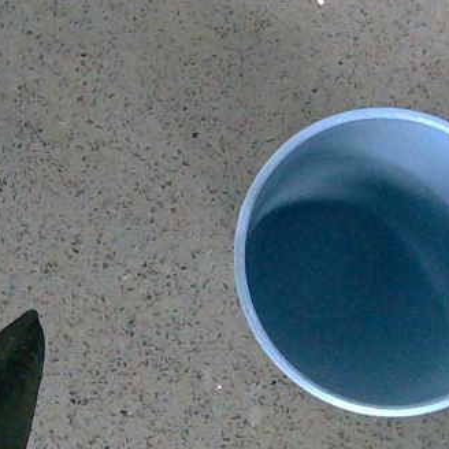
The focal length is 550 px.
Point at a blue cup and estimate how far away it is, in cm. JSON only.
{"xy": [386, 249], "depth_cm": 23.7}
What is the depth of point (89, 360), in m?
0.23
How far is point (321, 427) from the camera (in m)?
0.23
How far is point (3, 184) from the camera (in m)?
0.24
